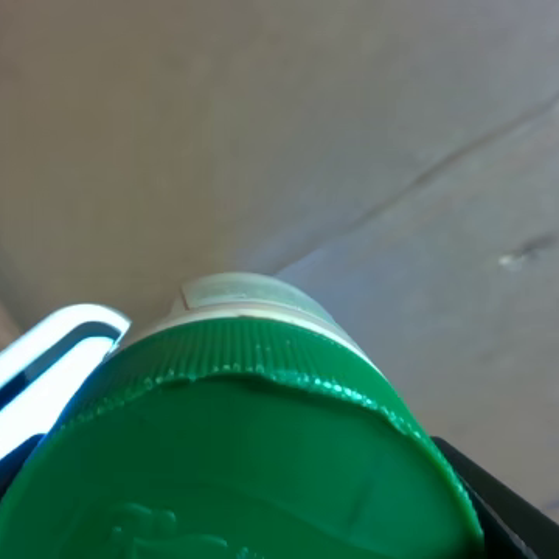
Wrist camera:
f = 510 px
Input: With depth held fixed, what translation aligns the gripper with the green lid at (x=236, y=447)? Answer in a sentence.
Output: Pointing the fingers straight at the green lid at (x=236, y=447) calls for a shift of 0.001 m left and 0.025 m up.
